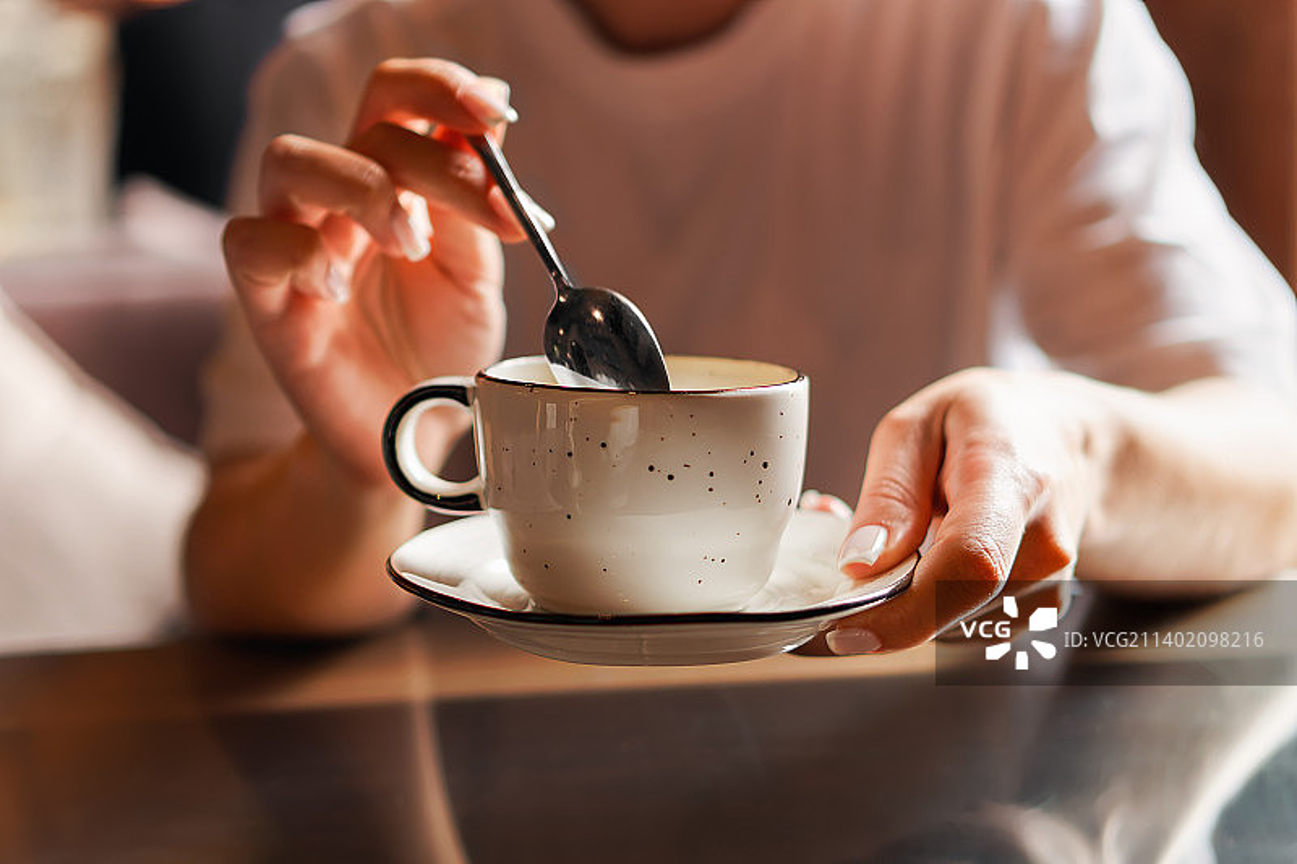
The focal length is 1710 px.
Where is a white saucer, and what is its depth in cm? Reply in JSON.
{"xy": [646, 637], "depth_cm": 45.2}
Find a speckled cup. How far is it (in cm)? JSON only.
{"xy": [623, 480], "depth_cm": 47.4}
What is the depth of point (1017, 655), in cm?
60.5
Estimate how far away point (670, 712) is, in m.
0.56
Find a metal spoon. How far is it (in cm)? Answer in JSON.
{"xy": [582, 310], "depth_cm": 53.6}
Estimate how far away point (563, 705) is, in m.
0.57
